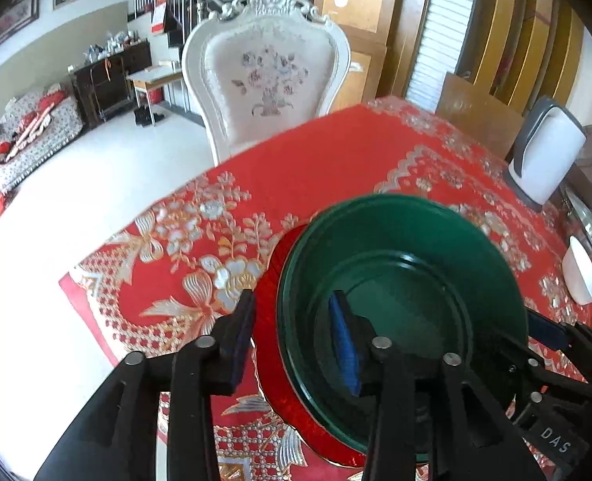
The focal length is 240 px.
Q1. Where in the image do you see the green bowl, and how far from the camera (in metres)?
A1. 405,265, 0.183m

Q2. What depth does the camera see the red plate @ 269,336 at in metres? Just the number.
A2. 0.126

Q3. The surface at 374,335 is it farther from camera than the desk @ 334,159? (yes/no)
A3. no

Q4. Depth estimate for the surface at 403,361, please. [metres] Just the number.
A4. 0.067

